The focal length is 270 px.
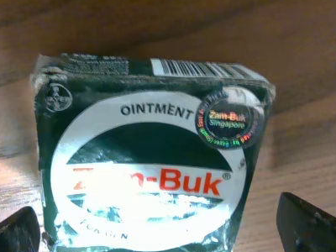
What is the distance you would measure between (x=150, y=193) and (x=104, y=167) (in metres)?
0.016

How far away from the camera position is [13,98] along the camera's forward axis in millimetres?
89

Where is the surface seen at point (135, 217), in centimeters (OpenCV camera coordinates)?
(-1.0, 2.8, 8.2)

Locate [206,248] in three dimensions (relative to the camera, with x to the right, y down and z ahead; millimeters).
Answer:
(12, 40, 89)

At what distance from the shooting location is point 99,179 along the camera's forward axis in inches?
3.04

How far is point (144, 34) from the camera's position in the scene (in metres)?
0.086

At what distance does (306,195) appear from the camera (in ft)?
0.401

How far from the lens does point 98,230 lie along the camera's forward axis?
8.2 cm

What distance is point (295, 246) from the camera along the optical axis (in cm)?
8.6

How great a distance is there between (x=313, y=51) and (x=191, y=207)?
0.218 feet

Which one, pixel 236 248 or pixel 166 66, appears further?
pixel 236 248

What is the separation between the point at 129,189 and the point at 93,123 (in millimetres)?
23

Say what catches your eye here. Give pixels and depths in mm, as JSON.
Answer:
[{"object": "dark green Zam-Buk ointment box", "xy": [151, 164], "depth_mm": 78}, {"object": "barcode", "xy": [190, 67], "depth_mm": 80}]

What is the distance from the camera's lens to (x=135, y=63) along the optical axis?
79mm

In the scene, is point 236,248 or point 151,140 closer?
point 151,140

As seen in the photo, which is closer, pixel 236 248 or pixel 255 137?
pixel 255 137

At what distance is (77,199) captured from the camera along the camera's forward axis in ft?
0.257

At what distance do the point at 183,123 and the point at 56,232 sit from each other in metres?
0.051
